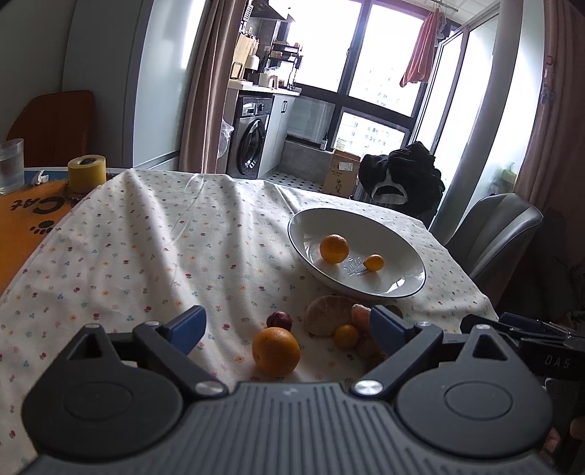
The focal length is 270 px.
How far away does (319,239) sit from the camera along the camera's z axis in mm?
401

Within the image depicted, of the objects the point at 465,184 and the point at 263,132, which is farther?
the point at 263,132

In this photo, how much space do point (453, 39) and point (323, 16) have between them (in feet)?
4.50

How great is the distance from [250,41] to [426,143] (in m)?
1.58

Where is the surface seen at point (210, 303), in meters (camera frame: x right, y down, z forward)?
(-0.081, 0.062, 0.268)

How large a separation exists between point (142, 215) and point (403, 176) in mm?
1155

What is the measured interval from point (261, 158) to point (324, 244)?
6.787 ft

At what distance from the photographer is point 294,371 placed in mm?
223

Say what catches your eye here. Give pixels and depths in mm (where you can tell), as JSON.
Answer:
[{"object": "small kumquat", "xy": [374, 262], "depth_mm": 370}, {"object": "peeled citrus", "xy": [327, 314], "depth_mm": 272}, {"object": "dark red fruit", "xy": [279, 320], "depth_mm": 248}, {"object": "white bowl", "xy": [402, 252], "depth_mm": 399}, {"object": "water glass", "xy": [11, 164]}, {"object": "grey chair", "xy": [490, 234], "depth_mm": 973}]

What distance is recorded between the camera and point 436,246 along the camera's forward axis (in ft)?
1.69

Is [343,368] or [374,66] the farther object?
[374,66]

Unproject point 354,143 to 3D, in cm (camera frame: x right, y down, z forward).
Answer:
(70.4, -107.2, 272.0)

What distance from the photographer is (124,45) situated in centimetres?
62.1

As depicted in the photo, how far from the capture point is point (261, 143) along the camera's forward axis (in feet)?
6.73

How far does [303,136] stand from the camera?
2.81 metres

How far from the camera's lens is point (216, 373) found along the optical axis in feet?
0.64

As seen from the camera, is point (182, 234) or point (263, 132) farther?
point (263, 132)

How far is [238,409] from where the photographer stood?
5.2 cm
